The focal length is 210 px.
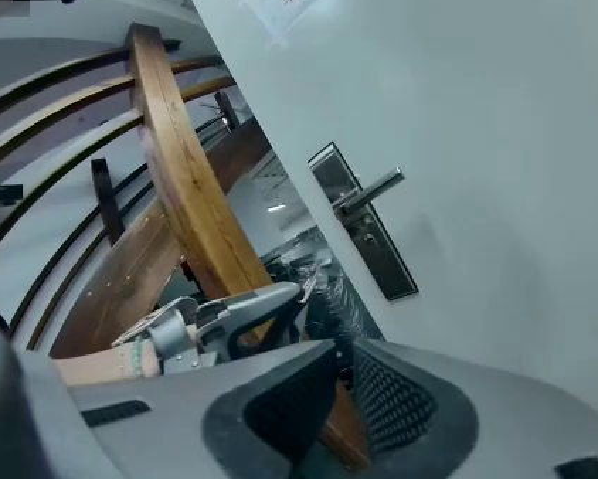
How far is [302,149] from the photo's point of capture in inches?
16.88

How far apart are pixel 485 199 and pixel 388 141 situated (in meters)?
0.188

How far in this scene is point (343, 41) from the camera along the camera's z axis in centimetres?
30.6

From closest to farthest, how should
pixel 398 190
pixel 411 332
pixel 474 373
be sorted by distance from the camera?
pixel 474 373, pixel 398 190, pixel 411 332

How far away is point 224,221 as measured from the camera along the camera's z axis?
67.8cm

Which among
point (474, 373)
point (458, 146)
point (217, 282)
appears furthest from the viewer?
point (217, 282)

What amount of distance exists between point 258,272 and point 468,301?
575 millimetres

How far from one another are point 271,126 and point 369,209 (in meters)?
0.290

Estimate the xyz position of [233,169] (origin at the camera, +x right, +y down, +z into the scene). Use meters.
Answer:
(-0.322, -0.333, 1.007)

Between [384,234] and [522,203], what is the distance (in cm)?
24.4

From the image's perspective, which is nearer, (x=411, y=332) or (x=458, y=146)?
(x=458, y=146)

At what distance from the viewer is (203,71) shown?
4.042 ft

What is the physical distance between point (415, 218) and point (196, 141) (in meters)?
0.766

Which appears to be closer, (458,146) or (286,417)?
(286,417)

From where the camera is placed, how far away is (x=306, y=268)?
1.104 metres

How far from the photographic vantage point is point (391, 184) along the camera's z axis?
310 millimetres

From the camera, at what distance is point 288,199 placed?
3636 millimetres

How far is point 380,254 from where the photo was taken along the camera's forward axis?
1.295 ft

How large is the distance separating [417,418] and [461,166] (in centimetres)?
34.9

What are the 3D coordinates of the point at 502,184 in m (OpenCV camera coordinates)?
(0.306, -0.086, 0.231)

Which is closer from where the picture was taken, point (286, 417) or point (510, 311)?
point (286, 417)

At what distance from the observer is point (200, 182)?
0.674 m

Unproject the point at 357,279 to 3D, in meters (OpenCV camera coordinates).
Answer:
(0.126, 0.089, 0.448)
